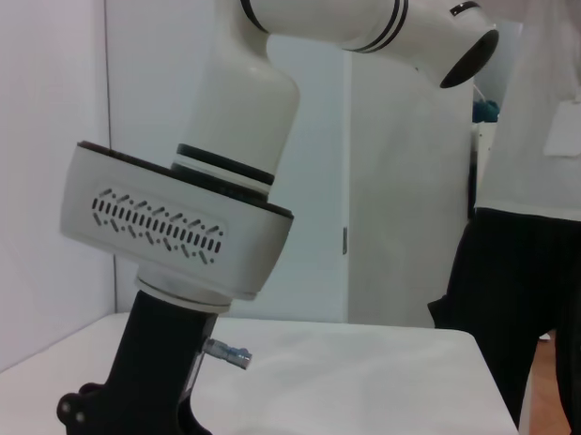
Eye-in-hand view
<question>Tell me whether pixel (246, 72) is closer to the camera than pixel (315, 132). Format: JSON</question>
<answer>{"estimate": true}</answer>
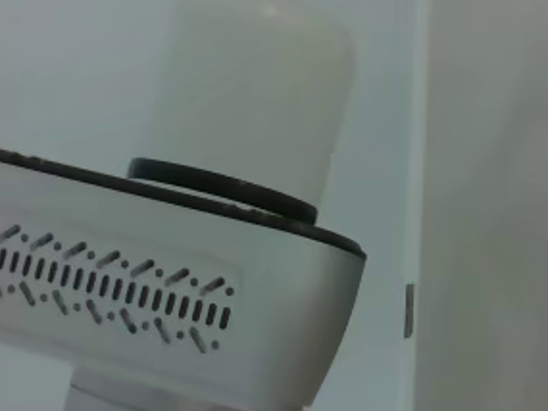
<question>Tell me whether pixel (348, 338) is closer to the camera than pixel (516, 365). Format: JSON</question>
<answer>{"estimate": true}</answer>
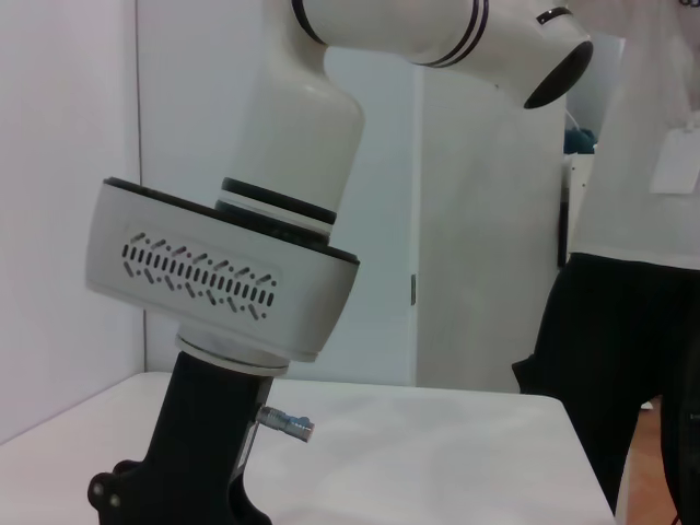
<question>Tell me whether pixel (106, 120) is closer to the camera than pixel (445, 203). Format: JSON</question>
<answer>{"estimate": true}</answer>
